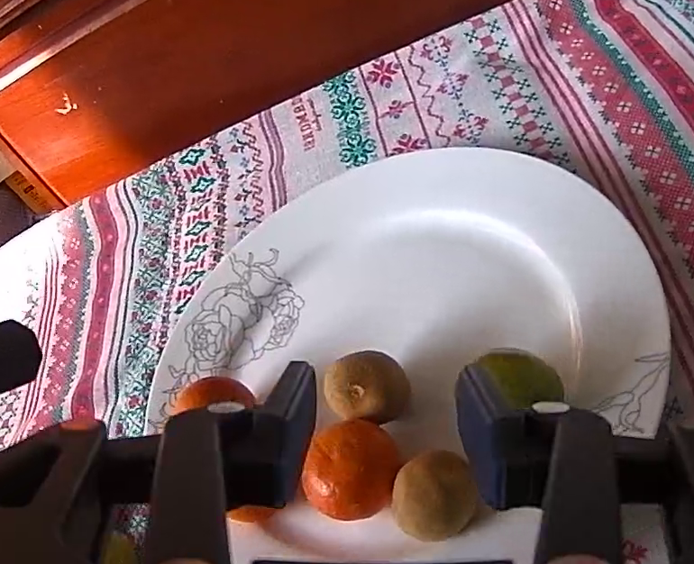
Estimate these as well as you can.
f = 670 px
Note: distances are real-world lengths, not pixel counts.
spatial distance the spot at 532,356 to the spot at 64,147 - 33 centimetres
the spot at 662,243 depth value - 22 centimetres
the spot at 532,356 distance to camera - 20 centimetres
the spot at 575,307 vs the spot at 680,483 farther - The spot at 575,307
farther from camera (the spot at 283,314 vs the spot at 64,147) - The spot at 64,147
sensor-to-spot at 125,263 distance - 37 centimetres
